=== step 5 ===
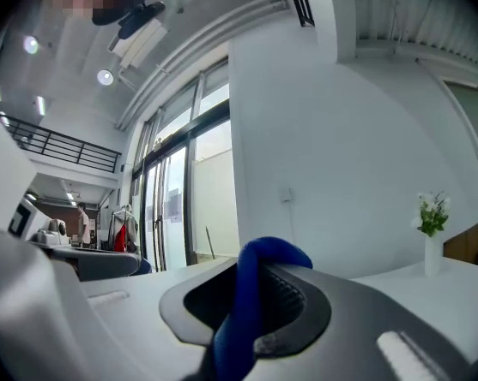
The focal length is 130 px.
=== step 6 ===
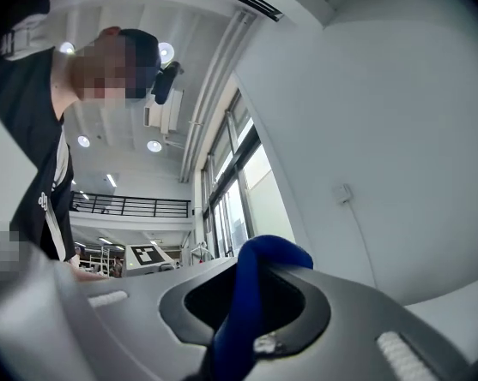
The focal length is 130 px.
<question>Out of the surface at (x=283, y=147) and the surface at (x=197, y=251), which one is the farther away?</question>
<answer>I think the surface at (x=197, y=251).</answer>
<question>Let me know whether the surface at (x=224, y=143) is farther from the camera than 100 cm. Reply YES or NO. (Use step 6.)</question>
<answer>YES</answer>
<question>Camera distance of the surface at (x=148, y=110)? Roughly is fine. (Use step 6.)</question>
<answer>The depth is 285 cm.</answer>
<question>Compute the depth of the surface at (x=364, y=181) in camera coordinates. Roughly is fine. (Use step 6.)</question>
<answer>It's roughly 43 cm from the lens.</answer>
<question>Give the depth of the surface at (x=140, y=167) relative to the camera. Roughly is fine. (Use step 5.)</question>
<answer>It's 276 cm away.</answer>
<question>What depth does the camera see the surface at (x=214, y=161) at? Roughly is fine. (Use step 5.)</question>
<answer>It's 157 cm away.</answer>
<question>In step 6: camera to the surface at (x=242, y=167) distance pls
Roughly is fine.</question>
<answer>Depth: 209 cm.</answer>
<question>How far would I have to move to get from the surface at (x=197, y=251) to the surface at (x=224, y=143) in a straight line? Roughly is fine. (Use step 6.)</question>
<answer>It's about 268 cm.</answer>
